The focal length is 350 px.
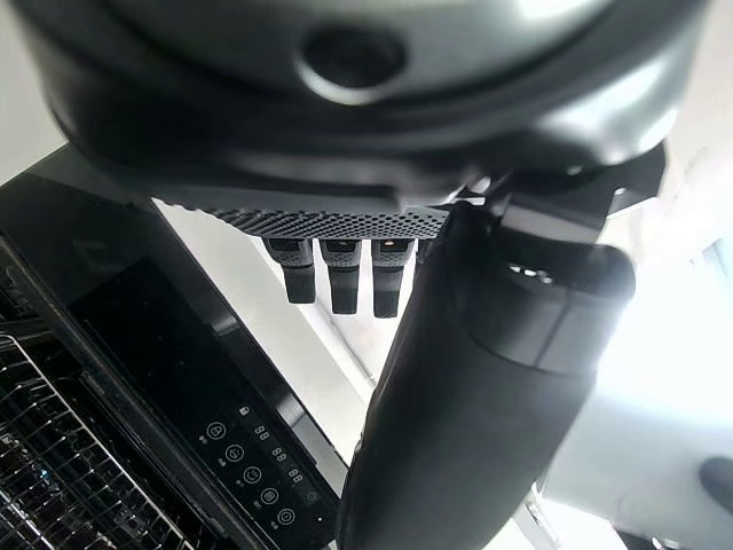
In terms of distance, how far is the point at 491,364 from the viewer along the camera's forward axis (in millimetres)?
71

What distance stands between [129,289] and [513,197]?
0.342 m

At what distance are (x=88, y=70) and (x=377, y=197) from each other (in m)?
0.048

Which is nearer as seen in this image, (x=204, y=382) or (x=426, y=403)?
(x=426, y=403)

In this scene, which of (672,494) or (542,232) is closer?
(542,232)

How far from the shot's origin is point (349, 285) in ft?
0.581

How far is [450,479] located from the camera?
8.1cm

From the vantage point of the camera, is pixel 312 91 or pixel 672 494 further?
pixel 672 494

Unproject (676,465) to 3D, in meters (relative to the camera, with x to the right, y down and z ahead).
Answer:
(0.161, 0.097, 0.190)

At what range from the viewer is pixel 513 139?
5.8 cm

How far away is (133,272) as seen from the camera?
30.0 centimetres

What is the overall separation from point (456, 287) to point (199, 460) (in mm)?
375

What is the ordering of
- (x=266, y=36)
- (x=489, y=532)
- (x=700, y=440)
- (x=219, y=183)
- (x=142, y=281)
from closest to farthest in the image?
(x=266, y=36), (x=219, y=183), (x=489, y=532), (x=700, y=440), (x=142, y=281)

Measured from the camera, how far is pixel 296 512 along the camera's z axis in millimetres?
358

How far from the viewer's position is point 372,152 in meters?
0.061

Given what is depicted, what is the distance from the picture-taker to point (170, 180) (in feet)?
0.215

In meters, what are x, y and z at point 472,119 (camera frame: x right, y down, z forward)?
(0.015, -0.027, 0.057)

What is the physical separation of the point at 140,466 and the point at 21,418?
0.121 meters

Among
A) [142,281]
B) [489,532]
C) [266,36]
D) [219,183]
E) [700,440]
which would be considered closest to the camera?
[266,36]

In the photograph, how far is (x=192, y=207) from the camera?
0.245 ft

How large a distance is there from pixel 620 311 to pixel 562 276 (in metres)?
0.012

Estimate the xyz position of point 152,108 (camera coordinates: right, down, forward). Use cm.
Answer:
(-3.5, -2.8, 5.3)

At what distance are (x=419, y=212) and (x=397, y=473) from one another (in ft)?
0.208
